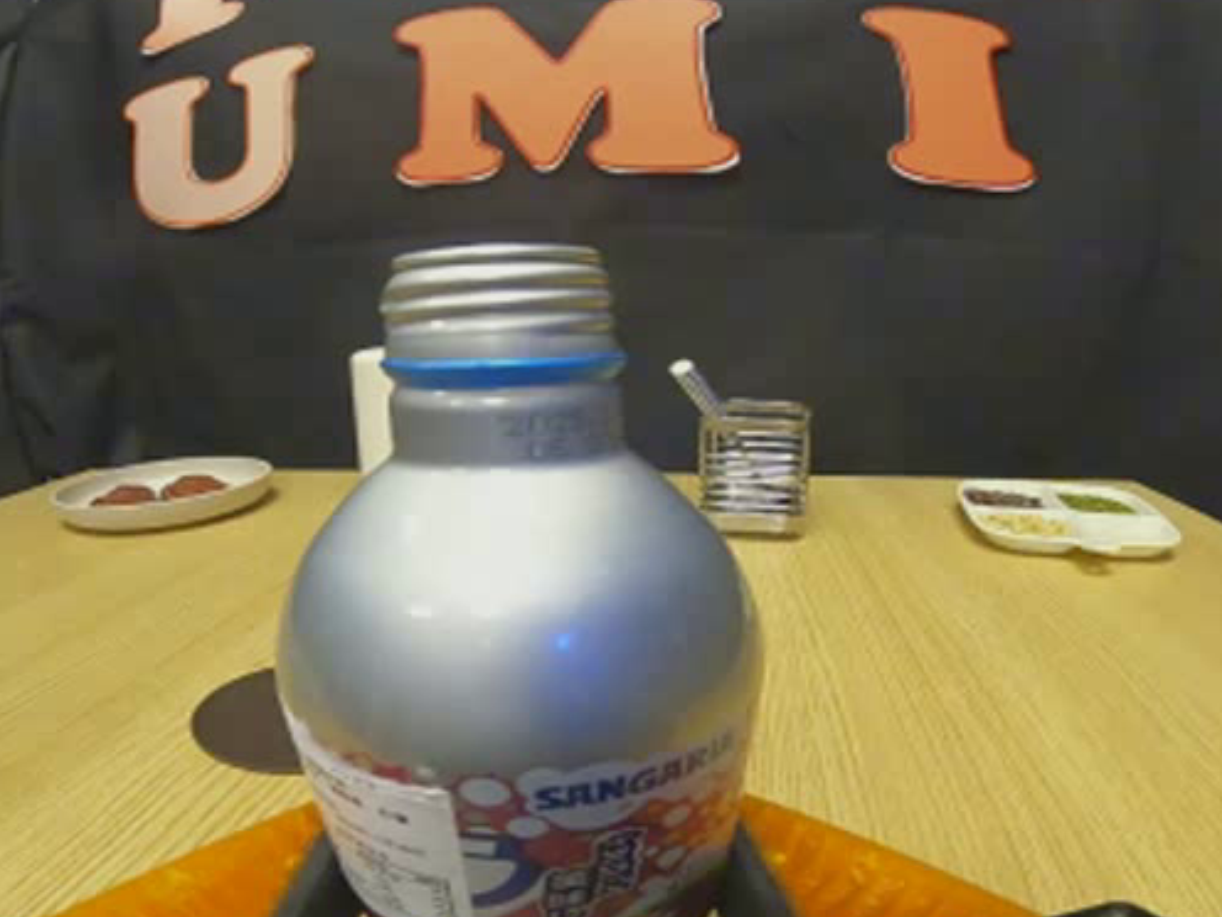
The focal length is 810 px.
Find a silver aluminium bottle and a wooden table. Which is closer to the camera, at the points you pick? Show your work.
Silver aluminium bottle: at (518, 619), depth ~ 9.0 cm
Wooden table: at (1082, 743), depth ~ 25.6 cm
Comparison: 9.0 < 25.6
Answer: silver aluminium bottle
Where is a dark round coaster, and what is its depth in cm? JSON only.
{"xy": [240, 723], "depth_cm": 32.0}
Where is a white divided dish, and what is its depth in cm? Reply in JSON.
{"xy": [1070, 516], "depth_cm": 51.4}
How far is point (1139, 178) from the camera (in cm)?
66.0
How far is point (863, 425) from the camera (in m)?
0.870
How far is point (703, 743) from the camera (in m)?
0.099
